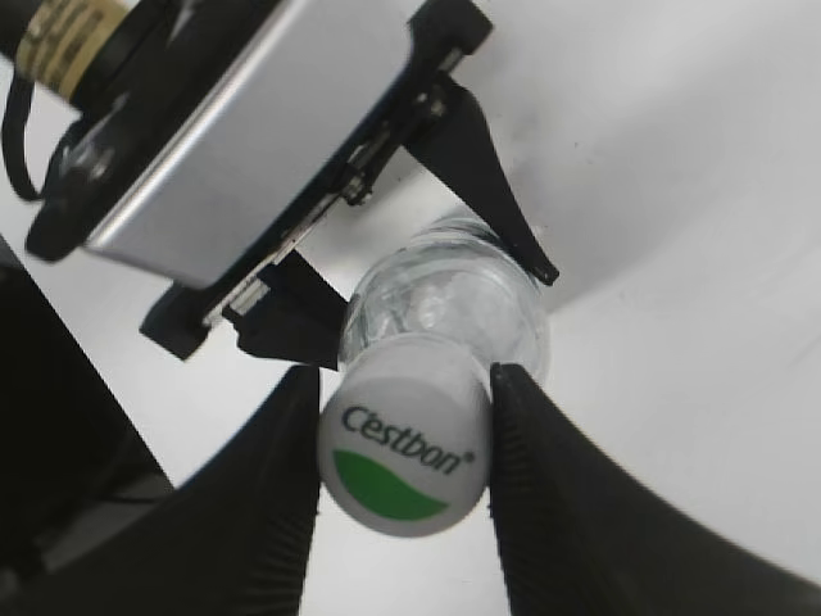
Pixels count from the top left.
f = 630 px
Compute the distance from the fingertips to the white cap at (404, 435). (in millimetres) -> 21 mm
